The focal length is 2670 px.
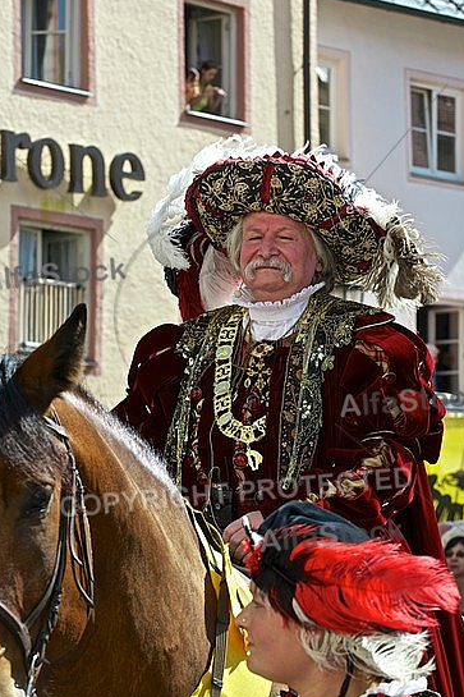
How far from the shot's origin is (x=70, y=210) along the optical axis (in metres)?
26.8

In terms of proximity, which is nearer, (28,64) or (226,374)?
(226,374)

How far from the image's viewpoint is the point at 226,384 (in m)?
8.01

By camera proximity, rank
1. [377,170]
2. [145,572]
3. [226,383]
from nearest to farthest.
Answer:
[145,572] → [226,383] → [377,170]

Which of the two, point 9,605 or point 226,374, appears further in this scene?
point 226,374

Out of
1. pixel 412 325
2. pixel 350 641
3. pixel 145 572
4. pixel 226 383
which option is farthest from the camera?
pixel 412 325

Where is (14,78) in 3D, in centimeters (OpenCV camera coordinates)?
(-213, -265, 2619)

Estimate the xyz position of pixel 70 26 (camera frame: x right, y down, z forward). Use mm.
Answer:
(-1653, -3305, 27353)

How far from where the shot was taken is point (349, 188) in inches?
322

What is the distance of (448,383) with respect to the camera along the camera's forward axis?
116 ft

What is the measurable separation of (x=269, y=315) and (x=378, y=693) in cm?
290

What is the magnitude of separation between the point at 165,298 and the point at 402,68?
727 centimetres

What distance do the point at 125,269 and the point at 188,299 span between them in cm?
1852

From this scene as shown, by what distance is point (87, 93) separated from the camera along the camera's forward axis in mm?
27033

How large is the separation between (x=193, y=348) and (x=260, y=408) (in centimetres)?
43

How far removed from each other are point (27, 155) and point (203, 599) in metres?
19.5

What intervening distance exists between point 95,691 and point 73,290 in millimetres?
20490

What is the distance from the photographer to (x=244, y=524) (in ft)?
23.0

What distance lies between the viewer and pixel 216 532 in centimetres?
710

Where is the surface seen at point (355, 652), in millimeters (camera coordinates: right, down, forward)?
(232, 570, 4995)

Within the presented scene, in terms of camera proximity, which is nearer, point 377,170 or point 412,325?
point 412,325

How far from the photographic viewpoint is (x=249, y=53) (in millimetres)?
29462

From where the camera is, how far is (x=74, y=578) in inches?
239
